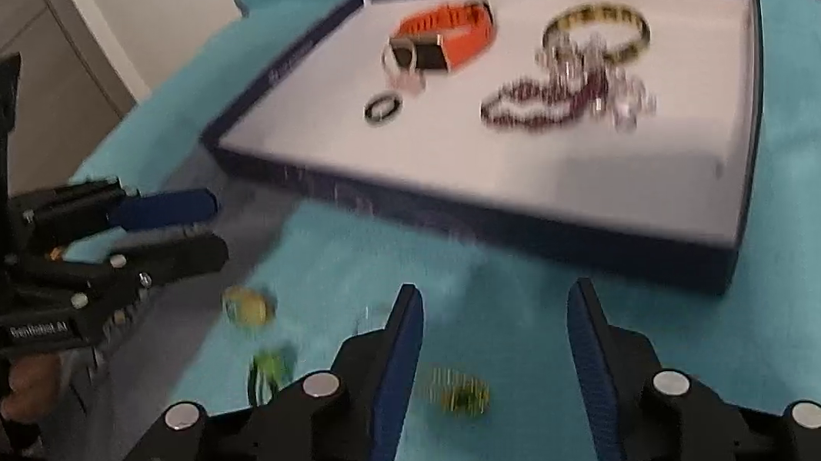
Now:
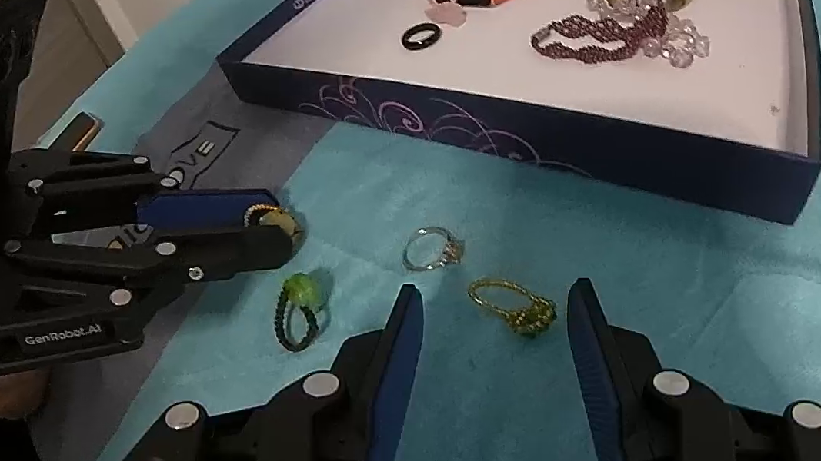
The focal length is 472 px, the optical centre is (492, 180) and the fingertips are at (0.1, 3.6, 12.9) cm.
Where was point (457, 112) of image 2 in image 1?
[401, 197]
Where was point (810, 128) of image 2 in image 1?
[742, 198]
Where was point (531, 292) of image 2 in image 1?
[471, 376]
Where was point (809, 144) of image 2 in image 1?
[738, 217]
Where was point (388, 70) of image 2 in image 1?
[347, 149]
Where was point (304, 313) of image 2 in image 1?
[269, 384]
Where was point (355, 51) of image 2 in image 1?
[321, 127]
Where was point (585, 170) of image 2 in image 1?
[517, 250]
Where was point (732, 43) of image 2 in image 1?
[683, 96]
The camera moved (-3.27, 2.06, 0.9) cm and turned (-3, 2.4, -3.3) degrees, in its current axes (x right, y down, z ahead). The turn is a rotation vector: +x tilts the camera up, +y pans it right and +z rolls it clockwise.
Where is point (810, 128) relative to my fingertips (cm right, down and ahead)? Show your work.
In image 1: (742, 198)
Lens distortion: too large to triangulate
Estimated depth ≈ 13.2 cm
Right of the camera ≈ 10.7 cm
Down from the camera ≈ -1.7 cm
Offset = (right, down, depth) - fingertips = (10.7, -1.7, 13.2) - (0.1, 3.6, 12.9) = (10.6, -5.3, 0.3) cm
If I closed now, would that point be between the fingertips? no
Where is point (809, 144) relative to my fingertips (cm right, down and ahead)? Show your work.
In image 1: (738, 217)
Lens distortion: too large to triangulate
Estimated depth ≈ 13.0 cm
Right of the camera ≈ 10.4 cm
Down from the camera ≈ -1.2 cm
Offset = (right, down, depth) - fingertips = (10.4, -1.2, 13.0) - (0.1, 3.6, 12.9) = (10.3, -4.8, 0.1) cm
If I closed now, would that point be between the fingertips? no
